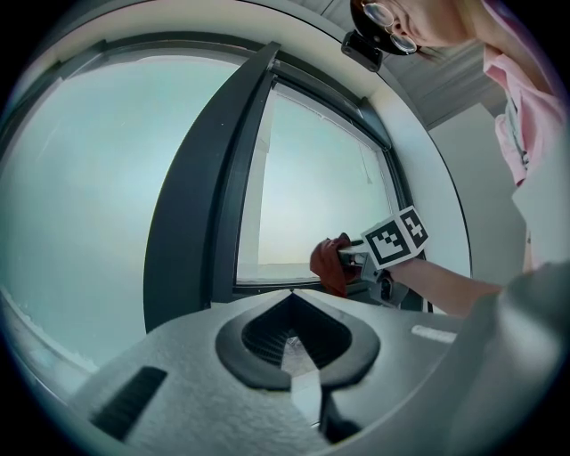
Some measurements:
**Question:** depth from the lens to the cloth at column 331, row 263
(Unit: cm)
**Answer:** Approximately 25.5 centimeters

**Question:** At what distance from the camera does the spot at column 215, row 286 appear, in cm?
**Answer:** Approximately 17.1 centimeters

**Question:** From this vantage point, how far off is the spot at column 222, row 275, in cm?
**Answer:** Approximately 17.8 centimeters

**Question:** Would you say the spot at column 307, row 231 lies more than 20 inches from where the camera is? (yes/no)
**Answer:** No

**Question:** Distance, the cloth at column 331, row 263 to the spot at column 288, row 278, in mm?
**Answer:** Approximately 117 millimeters

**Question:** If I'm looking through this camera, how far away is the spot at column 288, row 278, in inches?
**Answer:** Approximately 12.3 inches

